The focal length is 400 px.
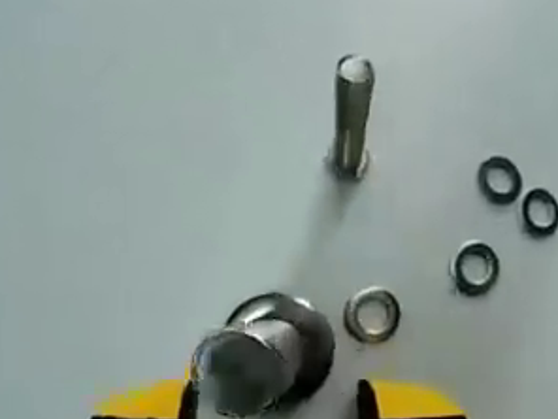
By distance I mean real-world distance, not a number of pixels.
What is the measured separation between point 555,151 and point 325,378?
0.431 feet

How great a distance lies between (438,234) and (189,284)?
0.308 ft

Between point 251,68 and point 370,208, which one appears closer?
point 370,208

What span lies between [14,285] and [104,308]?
0.054m

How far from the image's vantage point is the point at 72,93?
17.7 centimetres

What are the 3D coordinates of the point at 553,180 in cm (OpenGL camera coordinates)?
(11.3, 1.2, -13.7)

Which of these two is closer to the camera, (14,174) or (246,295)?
(246,295)

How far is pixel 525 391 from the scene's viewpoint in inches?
4.65

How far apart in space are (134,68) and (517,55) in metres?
0.183

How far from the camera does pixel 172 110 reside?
0.166 meters

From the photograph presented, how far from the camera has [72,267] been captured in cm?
15.3

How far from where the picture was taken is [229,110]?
0.532 feet

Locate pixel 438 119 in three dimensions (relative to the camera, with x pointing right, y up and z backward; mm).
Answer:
(64, 36, -150)

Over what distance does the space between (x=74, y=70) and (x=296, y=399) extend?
18.8cm

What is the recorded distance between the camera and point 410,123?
151mm

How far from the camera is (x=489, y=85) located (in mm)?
151

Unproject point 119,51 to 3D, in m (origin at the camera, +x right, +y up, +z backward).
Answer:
(-0.080, 0.080, -0.180)

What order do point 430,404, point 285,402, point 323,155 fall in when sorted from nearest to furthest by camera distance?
point 430,404 → point 285,402 → point 323,155

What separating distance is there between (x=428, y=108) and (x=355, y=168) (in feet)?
0.143

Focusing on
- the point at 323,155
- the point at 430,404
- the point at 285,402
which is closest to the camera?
the point at 430,404

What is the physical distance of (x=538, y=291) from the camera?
12.7 centimetres

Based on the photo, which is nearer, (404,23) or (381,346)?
(381,346)

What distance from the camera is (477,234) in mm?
136
